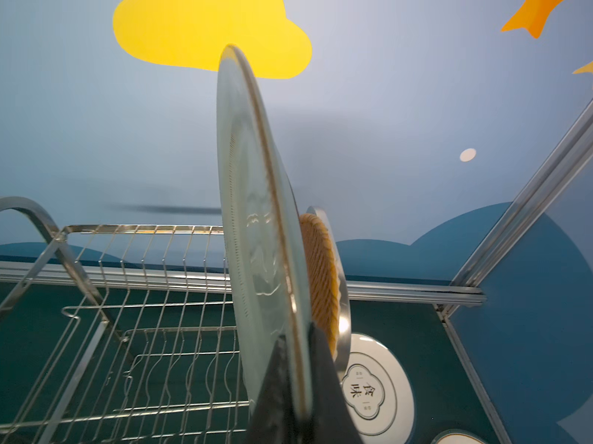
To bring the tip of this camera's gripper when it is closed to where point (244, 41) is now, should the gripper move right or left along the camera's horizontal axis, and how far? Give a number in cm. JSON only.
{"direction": "left", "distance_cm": 6.7}

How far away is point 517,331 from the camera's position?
51.8 centimetres

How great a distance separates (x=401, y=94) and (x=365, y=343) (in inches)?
19.04

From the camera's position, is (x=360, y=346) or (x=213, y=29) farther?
(x=360, y=346)

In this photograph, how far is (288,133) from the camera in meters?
0.403

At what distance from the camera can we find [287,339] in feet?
0.270

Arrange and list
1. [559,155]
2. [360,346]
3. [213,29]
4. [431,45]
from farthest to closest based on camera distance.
[360,346]
[559,155]
[431,45]
[213,29]

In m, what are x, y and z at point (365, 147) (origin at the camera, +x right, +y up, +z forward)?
(0.118, 0.121, 0.428)

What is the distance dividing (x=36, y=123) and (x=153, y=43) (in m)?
0.235

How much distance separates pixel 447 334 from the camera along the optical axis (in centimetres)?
64.6

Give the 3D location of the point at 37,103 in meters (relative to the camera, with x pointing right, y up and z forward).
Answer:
(-0.386, 0.165, 0.348)

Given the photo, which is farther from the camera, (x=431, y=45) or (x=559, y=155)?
(x=559, y=155)

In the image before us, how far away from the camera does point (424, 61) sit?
1.128 ft

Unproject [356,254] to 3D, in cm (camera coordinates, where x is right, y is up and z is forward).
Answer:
(14.2, -7.0, 60.1)

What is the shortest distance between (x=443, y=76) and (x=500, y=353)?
53.8 centimetres

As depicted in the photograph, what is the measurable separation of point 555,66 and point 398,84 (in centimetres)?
22.2

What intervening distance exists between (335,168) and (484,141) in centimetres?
25.2

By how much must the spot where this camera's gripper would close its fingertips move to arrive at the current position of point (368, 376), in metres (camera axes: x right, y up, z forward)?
(0.150, -0.251, 0.442)

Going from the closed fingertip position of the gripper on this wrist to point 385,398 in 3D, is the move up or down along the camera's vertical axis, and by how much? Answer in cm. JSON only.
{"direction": "down", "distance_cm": 27.8}

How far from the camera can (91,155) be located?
40.6cm

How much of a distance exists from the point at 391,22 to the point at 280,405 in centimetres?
39.5

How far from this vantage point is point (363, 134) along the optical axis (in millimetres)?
411

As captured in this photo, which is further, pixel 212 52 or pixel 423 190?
pixel 423 190

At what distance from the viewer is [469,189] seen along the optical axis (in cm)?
49.7

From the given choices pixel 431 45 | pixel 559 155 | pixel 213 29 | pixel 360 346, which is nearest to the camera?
pixel 213 29

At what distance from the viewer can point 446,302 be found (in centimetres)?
64.2

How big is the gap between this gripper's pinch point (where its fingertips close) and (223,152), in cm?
12.3
